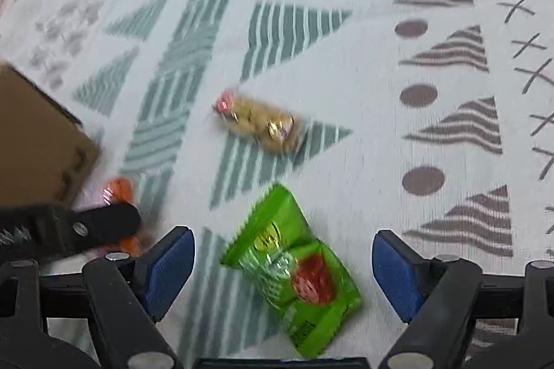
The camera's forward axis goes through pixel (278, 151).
<question>Give the biscuit pack's coordinates in the camera frame, in inches, with axes x right, y down, z forward.</question>
<answer>(-0.4, -0.2, 8.6)</answer>
